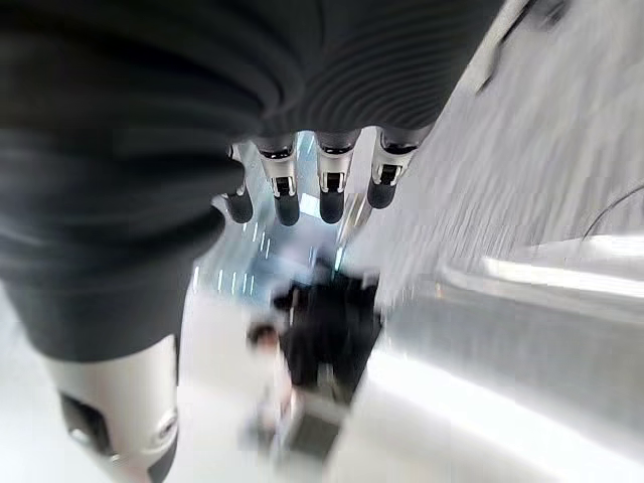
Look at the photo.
camera to the surface at (90, 224) distance pls
(in centimetres)
5.2 cm
Tell me whether the surface at (392, 161) is closer to the camera than the surface at (233, 22).
no
Could you estimate how far the surface at (159, 355) is from the camera, in centimetres?
7.0 cm
For this image, determine the depth of the surface at (170, 458). (in centimetres)
9.7 cm
Quick one: depth of the surface at (213, 213), in centimetres?
6.6 cm
What distance separates the surface at (33, 221) from the camera, in centimetres?
5.5 cm
